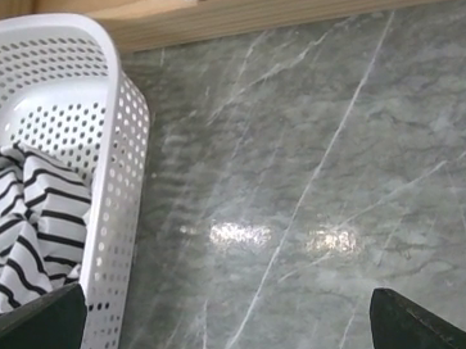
From the point of view of a person staring straight into this camera, is the white cloth seen at 8,207 toward their right or left?
right

If you stood where the camera is, facing the same way, which way, left or right, would you turn your head to look straight at the white cloth seen at 8,207?
left

